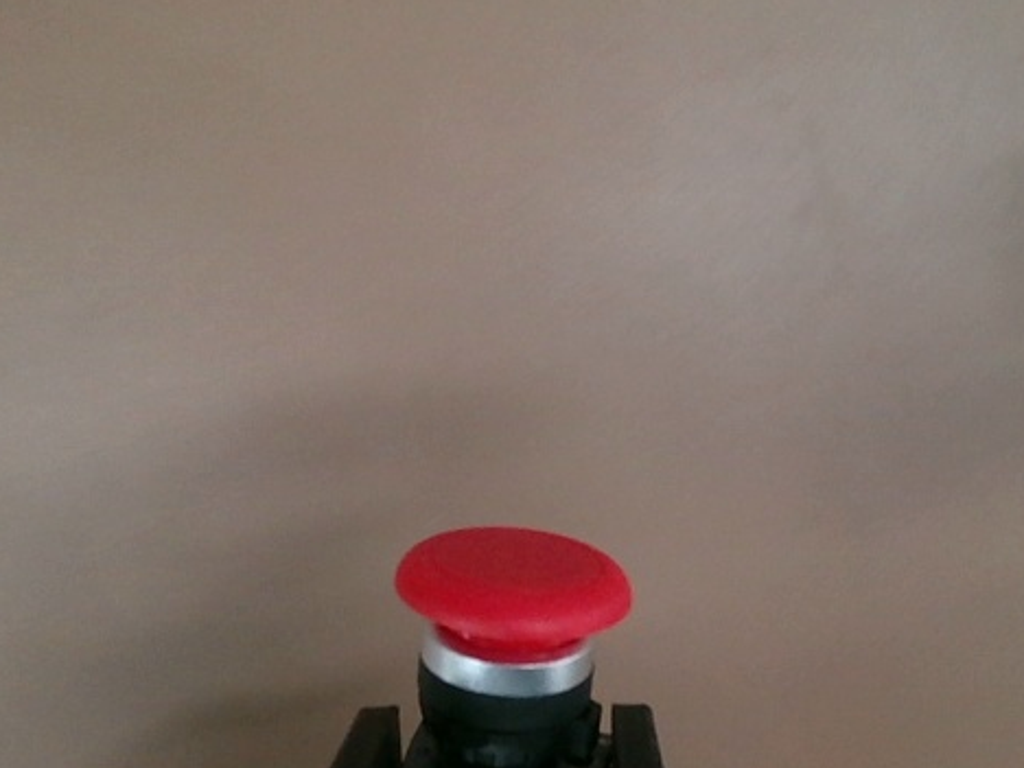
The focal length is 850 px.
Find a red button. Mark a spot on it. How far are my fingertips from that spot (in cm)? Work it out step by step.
Where the fingertips would meet: at (503, 749), depth ≈ 16.4 cm
Red button: at (513, 596), depth ≈ 12.9 cm
Forward = object depth − fingertip depth = 12.9 − 16.4 = -3.5 cm
Right of the fingertips ≈ 0.4 cm
Down from the fingertips ≈ -3.6 cm
Straight-line distance = √(forward² + right² + down²) = √((-3.5)² + 0.4² + (-3.6)²) = 5.0 cm
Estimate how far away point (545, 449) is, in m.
0.374
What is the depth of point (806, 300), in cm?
36.7
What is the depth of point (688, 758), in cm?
39.9
